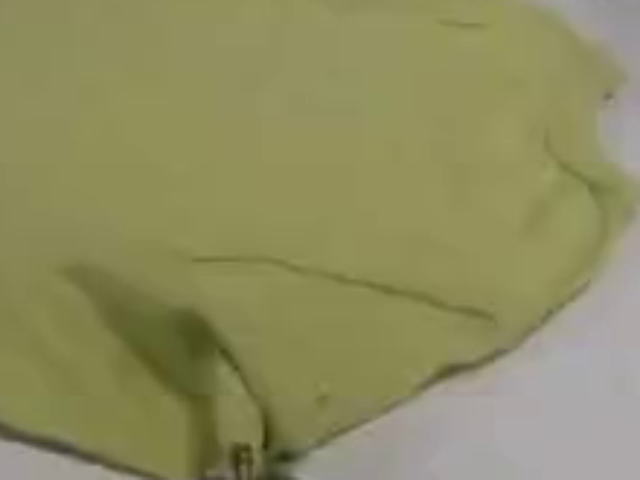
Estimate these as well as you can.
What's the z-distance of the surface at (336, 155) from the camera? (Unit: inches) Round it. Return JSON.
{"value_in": 16}
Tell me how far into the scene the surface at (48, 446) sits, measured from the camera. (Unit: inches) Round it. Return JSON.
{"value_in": 10}
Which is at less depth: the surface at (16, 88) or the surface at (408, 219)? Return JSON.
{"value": "surface at (408, 219)"}
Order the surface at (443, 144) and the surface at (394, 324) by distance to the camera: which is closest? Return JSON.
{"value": "surface at (394, 324)"}
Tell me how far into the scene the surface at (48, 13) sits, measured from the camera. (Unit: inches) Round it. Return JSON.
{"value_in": 23}
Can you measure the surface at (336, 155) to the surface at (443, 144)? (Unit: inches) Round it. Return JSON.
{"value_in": 2}
